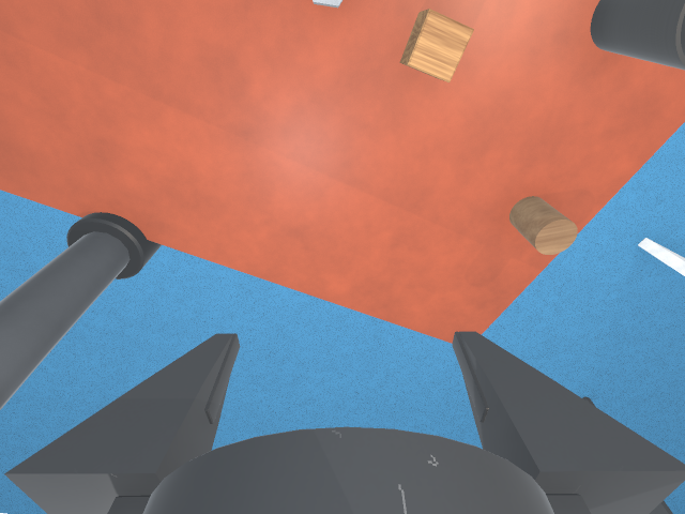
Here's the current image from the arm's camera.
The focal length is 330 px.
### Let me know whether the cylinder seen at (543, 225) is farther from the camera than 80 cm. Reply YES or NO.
NO

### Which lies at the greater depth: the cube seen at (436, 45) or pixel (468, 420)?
pixel (468, 420)

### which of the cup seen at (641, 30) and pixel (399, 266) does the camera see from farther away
pixel (399, 266)

